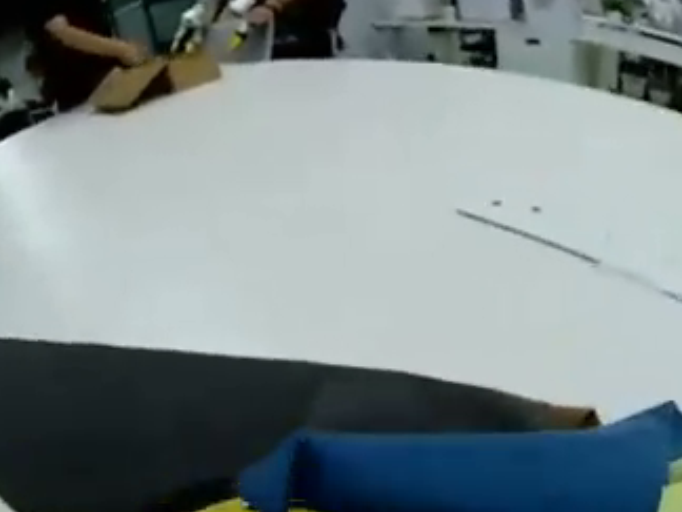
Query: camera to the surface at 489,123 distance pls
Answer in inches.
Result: 20.9 inches.
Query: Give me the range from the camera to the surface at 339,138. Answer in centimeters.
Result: 52.8 centimeters.
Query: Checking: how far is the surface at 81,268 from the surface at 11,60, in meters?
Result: 5.165 meters.
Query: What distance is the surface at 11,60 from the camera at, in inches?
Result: 141.8 inches.
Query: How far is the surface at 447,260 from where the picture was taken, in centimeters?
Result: 29.4 centimeters.
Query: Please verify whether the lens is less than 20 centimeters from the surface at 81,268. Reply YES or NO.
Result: NO.
